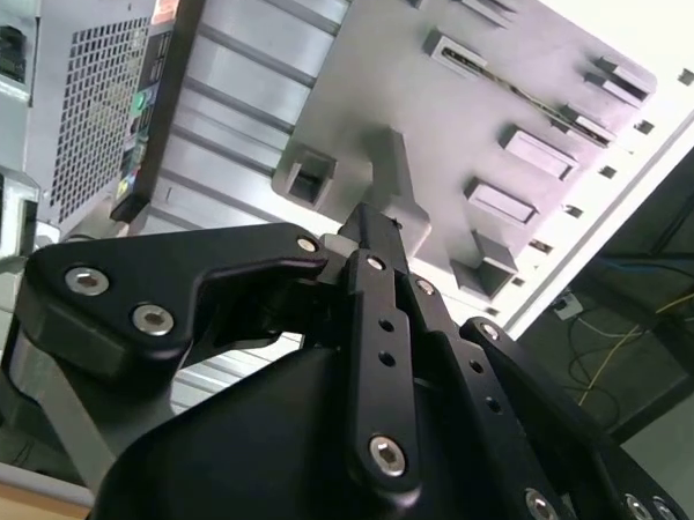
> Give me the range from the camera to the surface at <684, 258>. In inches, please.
45.4
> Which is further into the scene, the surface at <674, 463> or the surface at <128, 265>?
surface at <674, 463>
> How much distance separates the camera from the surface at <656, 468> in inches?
65.1
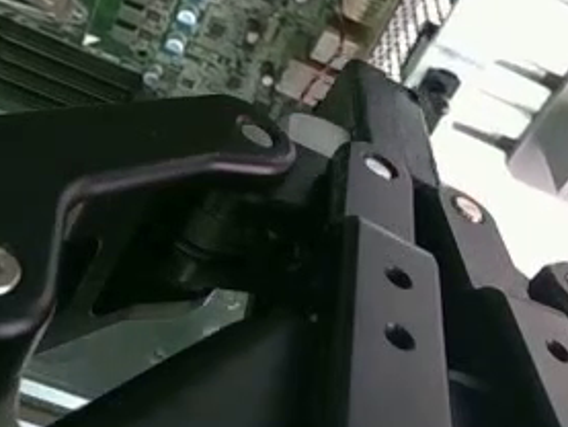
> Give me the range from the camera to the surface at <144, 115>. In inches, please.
4.2
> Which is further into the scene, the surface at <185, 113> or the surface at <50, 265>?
surface at <185, 113>
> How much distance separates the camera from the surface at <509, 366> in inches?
3.7
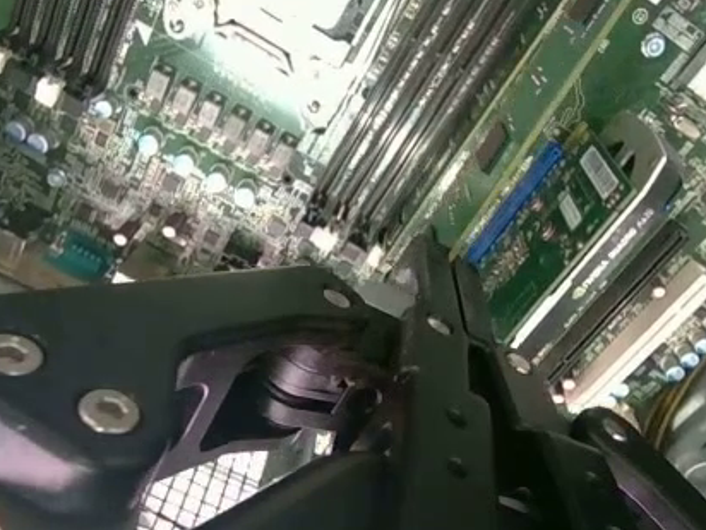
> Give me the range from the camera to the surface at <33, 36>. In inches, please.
10.2
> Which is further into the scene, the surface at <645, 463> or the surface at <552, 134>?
surface at <552, 134>
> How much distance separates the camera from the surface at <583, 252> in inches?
8.1
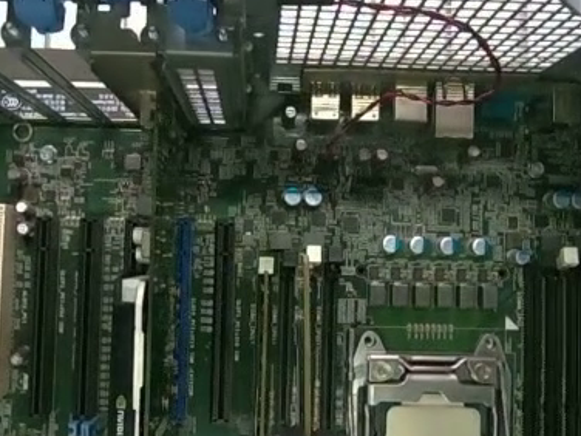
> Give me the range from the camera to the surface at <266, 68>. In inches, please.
10.1
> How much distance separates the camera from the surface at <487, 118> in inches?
11.5
